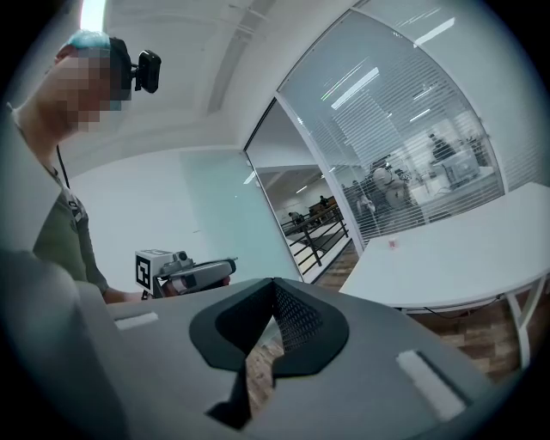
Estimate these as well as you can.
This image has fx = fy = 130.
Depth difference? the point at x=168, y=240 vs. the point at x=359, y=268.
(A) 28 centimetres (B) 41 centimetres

B

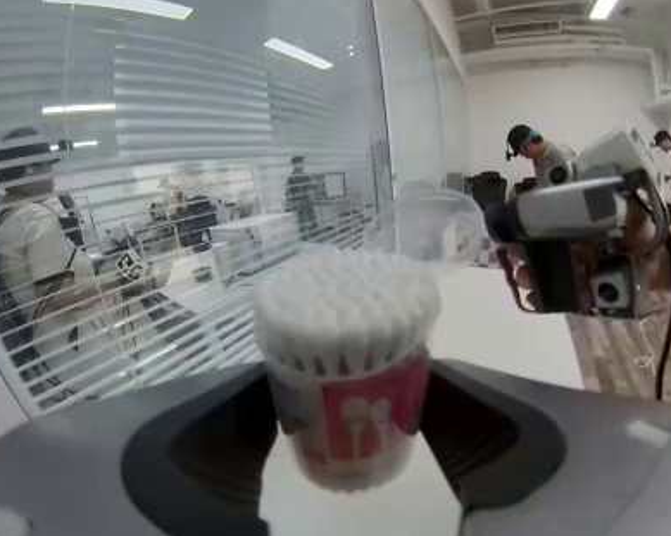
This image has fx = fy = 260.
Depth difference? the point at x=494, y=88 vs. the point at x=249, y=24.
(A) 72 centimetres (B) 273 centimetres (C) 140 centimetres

B

